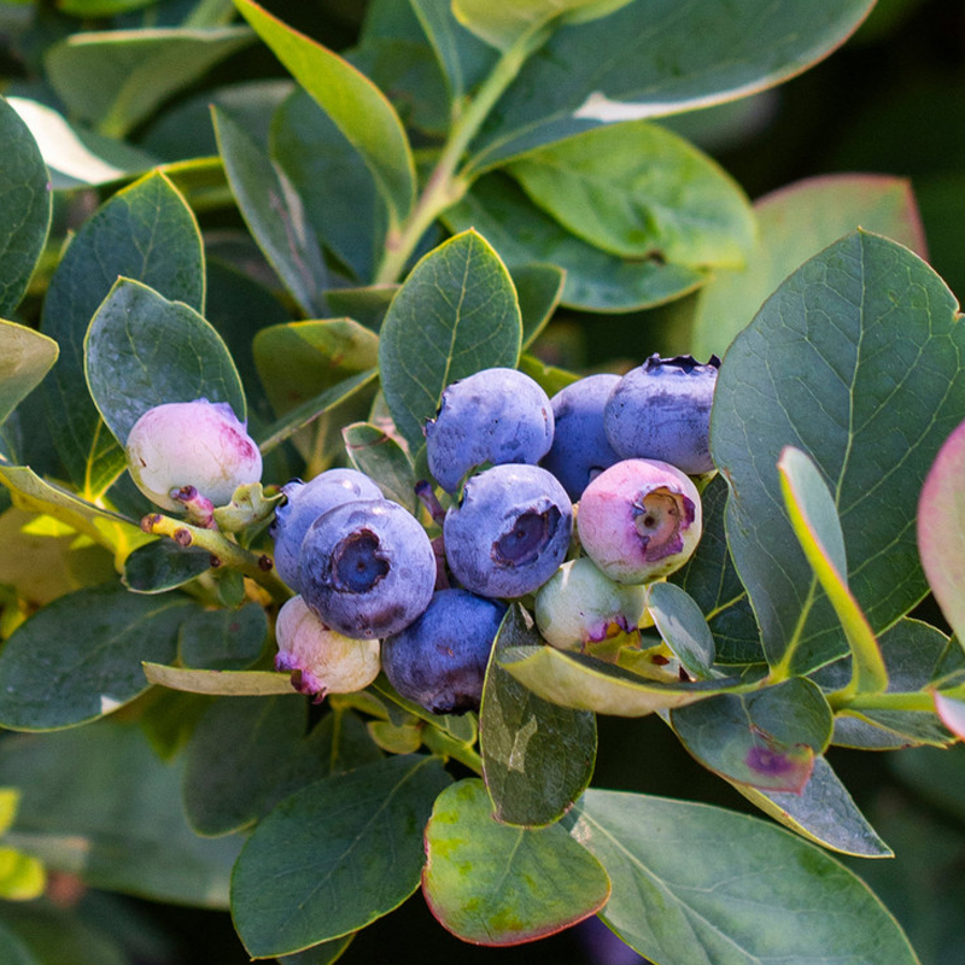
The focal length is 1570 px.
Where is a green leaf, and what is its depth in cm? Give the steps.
Position in the image: (82, 287)
Opposite edges: (70, 480), (157, 174)
Apparent span = √((157 - 70)² + (480 - 174)²) = 318 px
Actual span ≈ 4.2 cm
Distance from the camera = focal length × actual span / apparent span = 1570 × 4.2 / 318 = 20.7 cm
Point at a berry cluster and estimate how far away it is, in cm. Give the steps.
Position in the image: (490, 525)
Opposite edges: (157, 501), (712, 467)
Apparent span = √((712 - 157)² + (501 - 467)²) = 556 px
Actual span ≈ 6.2 cm
Distance from the camera = focal length × actual span / apparent span = 1570 × 6.2 / 556 = 17.5 cm
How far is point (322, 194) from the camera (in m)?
0.272
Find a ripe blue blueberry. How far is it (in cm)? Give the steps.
Position in the image: (367, 568)
Opposite edges: (352, 501), (382, 636)
Apparent span = √((382 - 352)² + (636 - 501)²) = 138 px
Actual span ≈ 1.5 cm
Distance from the camera = focal length × actual span / apparent span = 1570 × 1.5 / 138 = 17.1 cm
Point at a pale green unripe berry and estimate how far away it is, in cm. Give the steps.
Position in the image: (191, 452)
Opposite edges: (126, 450), (261, 455)
Apparent span = √((261 - 126)² + (455 - 450)²) = 135 px
Actual span ≈ 1.6 cm
Distance from the camera = focal length × actual span / apparent span = 1570 × 1.6 / 135 = 18.6 cm
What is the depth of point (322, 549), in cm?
16.9
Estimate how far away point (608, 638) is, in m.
0.174
